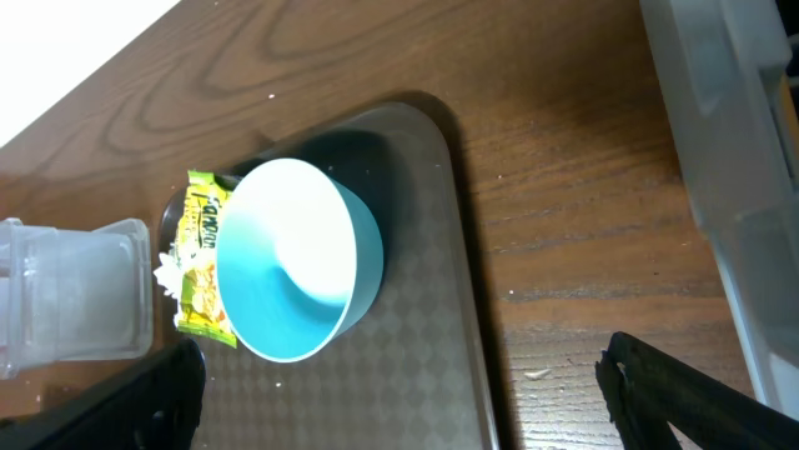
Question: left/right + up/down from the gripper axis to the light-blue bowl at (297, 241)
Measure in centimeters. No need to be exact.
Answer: The gripper should go 7 centimeters left and 6 centimeters down.

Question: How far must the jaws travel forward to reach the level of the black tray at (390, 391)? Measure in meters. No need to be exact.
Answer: 0.11 meters more.

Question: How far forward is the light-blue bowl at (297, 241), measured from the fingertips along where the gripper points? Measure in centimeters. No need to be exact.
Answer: 19 centimeters ahead.

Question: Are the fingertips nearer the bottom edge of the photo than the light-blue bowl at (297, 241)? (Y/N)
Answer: Y.

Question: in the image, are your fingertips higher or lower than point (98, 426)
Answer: In the image, the fingertips appear higher than point (98, 426).

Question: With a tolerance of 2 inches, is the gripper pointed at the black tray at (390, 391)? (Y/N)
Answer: N

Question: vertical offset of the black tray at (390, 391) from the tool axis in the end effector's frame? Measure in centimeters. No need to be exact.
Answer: The gripper's vertical error to the black tray at (390, 391), expressed in its own frame, is 13 centimeters down.

